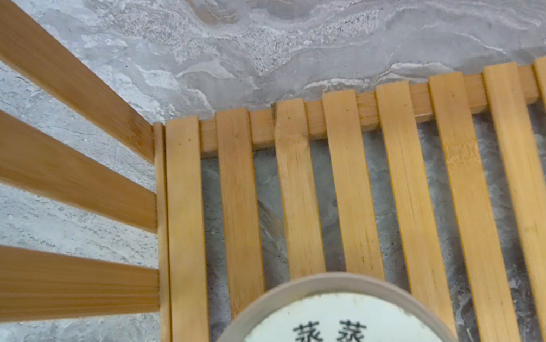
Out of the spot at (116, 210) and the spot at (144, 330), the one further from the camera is the spot at (144, 330).
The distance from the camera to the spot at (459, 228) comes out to 172mm.
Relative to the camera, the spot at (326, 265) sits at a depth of 198mm.
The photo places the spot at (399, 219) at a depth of 180mm.
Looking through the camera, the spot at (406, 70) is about 226mm away.
